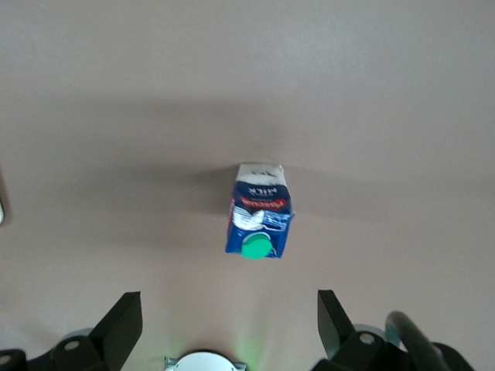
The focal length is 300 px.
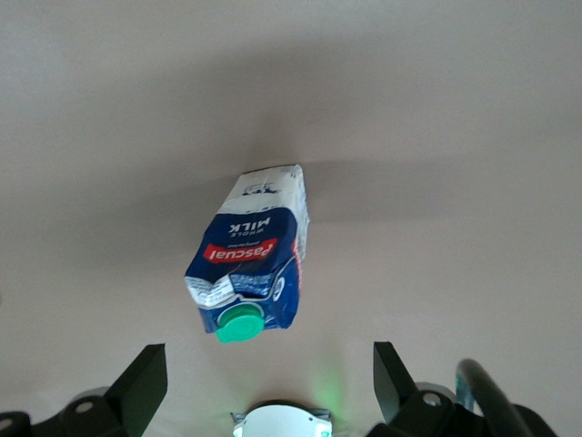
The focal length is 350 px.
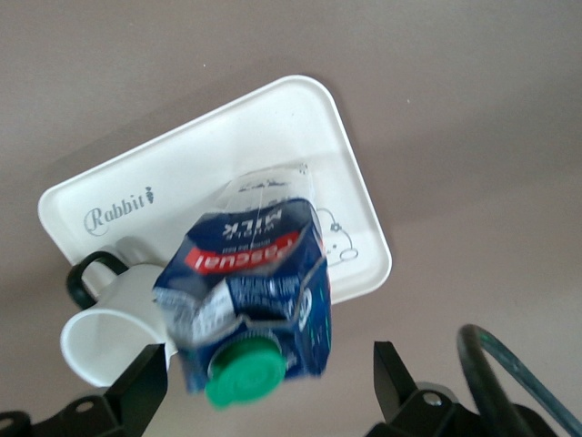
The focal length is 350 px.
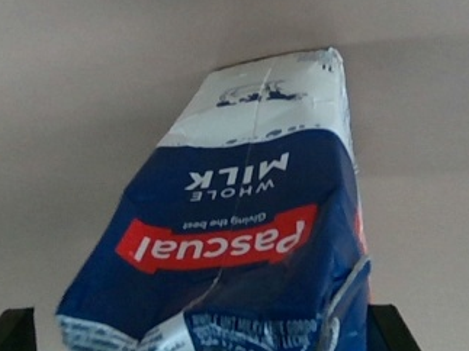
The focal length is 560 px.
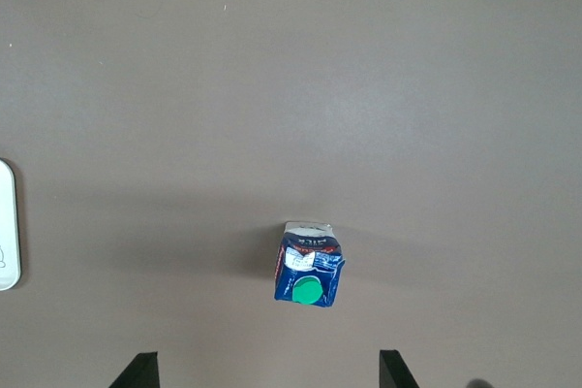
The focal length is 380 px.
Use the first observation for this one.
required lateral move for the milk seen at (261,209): Right.
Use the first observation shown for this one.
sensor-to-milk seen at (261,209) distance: 331 mm.
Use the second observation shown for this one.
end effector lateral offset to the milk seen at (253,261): 16 mm left.
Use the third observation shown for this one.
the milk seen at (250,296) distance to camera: 137 mm.
